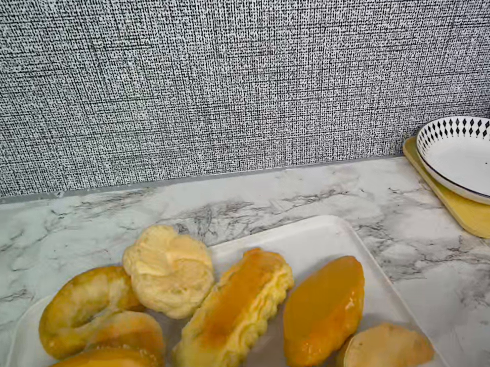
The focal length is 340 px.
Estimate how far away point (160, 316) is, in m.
0.34
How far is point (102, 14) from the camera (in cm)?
41.3
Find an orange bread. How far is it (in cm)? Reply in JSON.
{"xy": [325, 304], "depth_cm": 29.5}
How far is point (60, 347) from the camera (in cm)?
28.2
